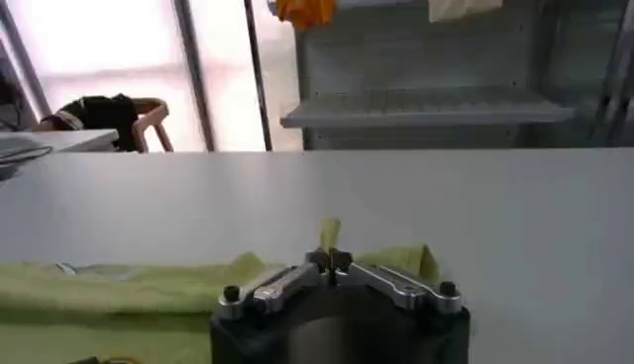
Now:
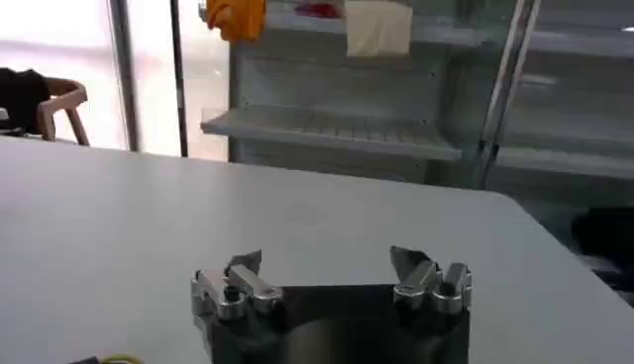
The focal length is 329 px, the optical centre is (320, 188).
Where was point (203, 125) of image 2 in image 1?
[282, 120]
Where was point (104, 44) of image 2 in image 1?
[176, 58]
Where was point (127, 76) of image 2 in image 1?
[198, 85]
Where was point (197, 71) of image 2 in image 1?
[264, 69]
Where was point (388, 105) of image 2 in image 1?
[471, 72]
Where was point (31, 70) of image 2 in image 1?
[120, 95]
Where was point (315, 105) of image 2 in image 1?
[389, 84]
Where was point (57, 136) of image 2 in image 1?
[150, 150]
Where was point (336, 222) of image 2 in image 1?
[491, 200]
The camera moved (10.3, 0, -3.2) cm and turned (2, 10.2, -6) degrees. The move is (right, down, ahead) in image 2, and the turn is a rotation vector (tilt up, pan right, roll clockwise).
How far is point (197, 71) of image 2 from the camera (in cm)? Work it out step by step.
In image 1: (264, 69)
Lens distortion: small
Without the rotation = (264, 69) rotated by (-2, -10.2, 6) degrees = (215, 68)
Parallax in x = 215 - 197 = 18 px
Pixels from centre = 215 - 320 = -105 px
Depth = (focal length * move right - pixels from centre * move ahead) / parallax = (329 * 10.3 - (-105) * (-3.2)) / 18 = (3388.7 - 336) / 18 = 3052.7 / 18 = 169.6 cm
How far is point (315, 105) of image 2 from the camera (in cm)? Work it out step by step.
In image 1: (389, 84)
Lens distortion: small
Without the rotation = (389, 84) rotated by (-2, -10.2, 6) degrees = (339, 103)
Parallax in x = 339 - 315 = 24 px
Pixels from centre = 339 - 320 = 19 px
Depth = (focal length * move right - pixels from centre * move ahead) / parallax = (329 * 10.3 - 19 * (-3.2)) / 24 = (3388.7 - (-60.8)) / 24 = 3449.5 / 24 = 143.7 cm
